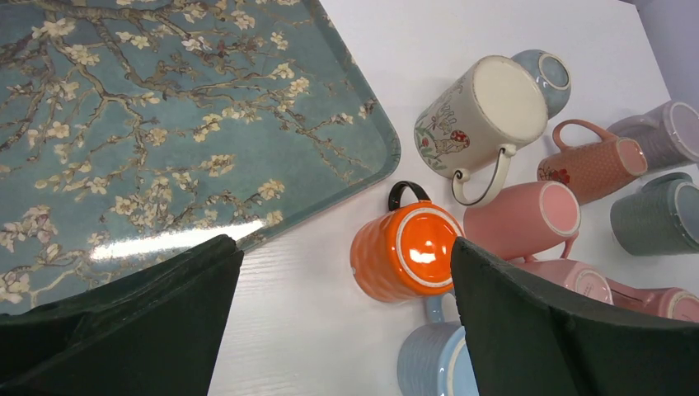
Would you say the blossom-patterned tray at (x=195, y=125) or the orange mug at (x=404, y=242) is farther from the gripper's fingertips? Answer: the blossom-patterned tray
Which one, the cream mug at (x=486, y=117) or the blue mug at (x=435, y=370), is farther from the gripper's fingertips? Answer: the cream mug
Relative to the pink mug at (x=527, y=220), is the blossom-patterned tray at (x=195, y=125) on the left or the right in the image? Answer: left
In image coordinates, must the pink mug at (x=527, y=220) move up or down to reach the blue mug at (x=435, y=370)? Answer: down
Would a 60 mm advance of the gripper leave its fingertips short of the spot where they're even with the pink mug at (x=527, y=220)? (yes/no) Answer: yes
